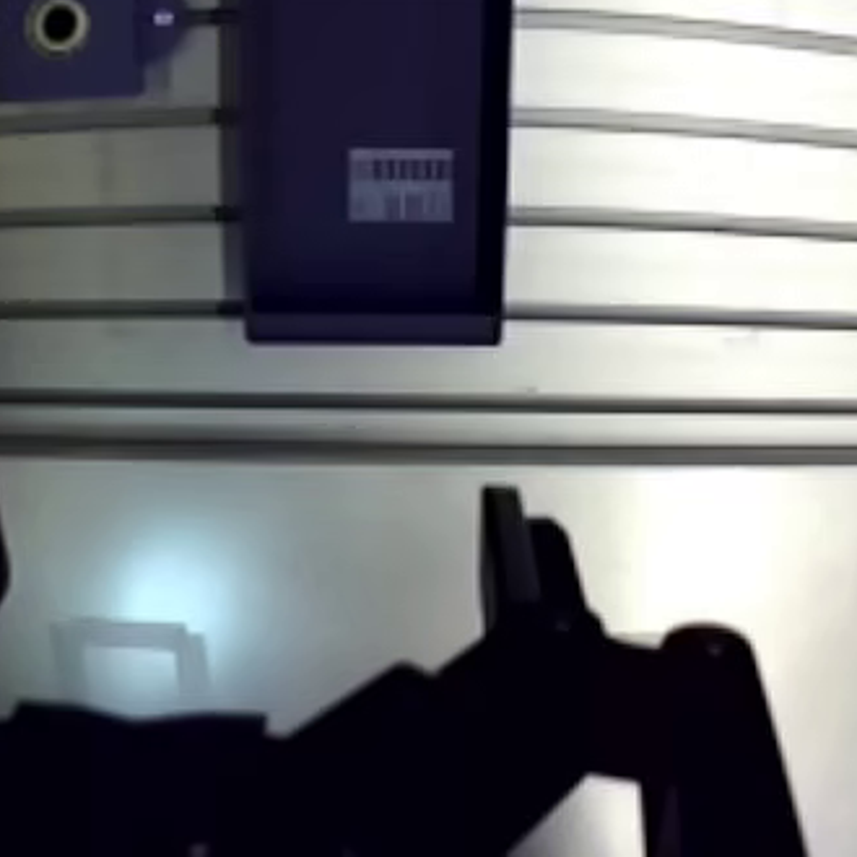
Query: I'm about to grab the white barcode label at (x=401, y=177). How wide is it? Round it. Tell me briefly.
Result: For the white barcode label at (x=401, y=177), the width is 5 centimeters.
